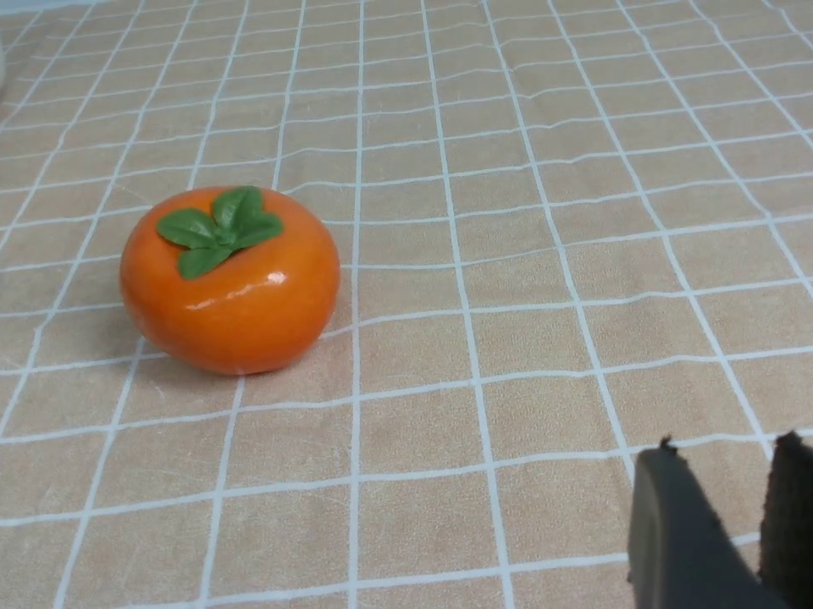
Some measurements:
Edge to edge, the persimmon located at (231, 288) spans 8.3 centimetres.
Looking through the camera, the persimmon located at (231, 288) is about 28.1 centimetres away.
